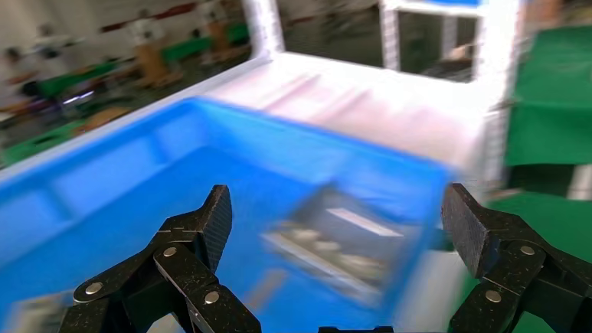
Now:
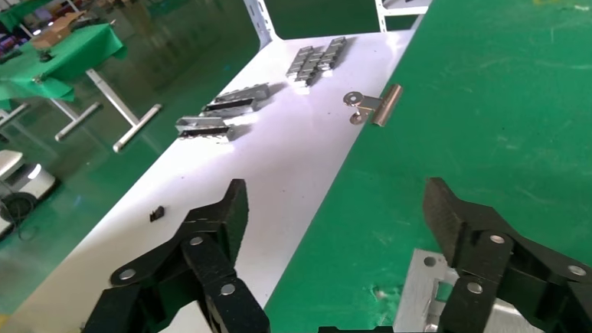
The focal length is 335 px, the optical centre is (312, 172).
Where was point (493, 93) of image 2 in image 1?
out of view
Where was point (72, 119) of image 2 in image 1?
hidden
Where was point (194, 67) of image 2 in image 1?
hidden
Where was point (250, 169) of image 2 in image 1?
out of view
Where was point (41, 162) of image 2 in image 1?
hidden
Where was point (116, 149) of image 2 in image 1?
hidden
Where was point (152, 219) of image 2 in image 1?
out of view
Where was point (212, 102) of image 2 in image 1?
hidden
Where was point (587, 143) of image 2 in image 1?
out of view
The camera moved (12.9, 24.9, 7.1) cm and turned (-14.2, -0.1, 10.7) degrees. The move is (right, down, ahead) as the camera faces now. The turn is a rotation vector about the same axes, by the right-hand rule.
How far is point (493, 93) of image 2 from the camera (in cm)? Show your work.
In image 1: out of view, so can't triangulate
Estimated depth ≈ 36.8 cm
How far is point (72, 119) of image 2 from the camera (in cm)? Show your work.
In image 1: hidden, so can't triangulate
Estimated depth ≈ 307.9 cm
